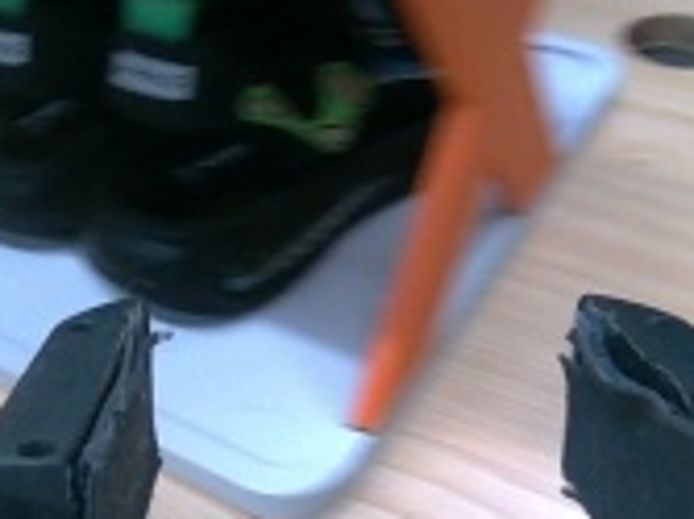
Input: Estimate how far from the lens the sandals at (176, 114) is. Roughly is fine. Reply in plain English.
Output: The scene depth at the sandals at (176, 114) is 0.28 m.
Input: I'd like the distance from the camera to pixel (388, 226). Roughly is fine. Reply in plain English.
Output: The picture puts pixel (388, 226) at a depth of 0.31 m.
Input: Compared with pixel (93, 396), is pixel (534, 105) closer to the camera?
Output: no
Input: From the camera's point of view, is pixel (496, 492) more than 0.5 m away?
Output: no
